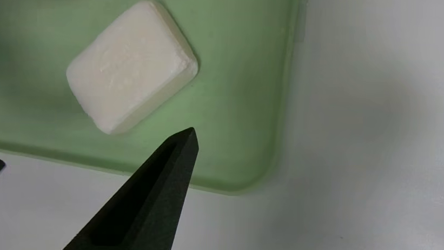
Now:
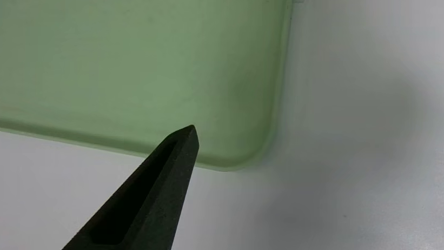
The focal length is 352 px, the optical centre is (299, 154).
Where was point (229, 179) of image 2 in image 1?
[234, 202]
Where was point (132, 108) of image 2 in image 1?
[143, 135]
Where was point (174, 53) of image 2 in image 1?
[184, 86]
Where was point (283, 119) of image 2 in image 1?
[284, 147]
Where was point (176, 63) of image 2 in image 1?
[185, 94]
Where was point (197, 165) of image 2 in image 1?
[204, 189]
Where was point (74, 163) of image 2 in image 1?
[87, 186]
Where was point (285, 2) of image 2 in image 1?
[287, 41]
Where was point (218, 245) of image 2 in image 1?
out of view
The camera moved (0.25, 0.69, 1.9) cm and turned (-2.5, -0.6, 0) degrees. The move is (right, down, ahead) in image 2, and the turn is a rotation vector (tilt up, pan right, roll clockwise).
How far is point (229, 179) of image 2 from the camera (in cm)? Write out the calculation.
Match in image 1: (234, 202)
Lens distortion: small
Without the rotation = (234, 202) rotated by (2.5, 0.6, 0) degrees = (238, 186)
Disparity in x = 238 - 229 = 9 px, too small to triangulate
Estimated depth ~ 23.5 cm
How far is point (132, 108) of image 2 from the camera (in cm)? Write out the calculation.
Match in image 1: (143, 135)
Lens distortion: small
Without the rotation = (143, 135) rotated by (2.5, 0.6, 0) degrees = (147, 120)
Disparity in x = 147 - 132 = 15 px
Pixels from centre = 147 - 299 = -152 px
Depth = (focal length * move right - pixels from centre * move ahead) / disparity = (352 * 0.25 - (-152) * 1.9) / 15 = (88 - (-288.8)) / 15 = 376.8 / 15 = 25.1 cm
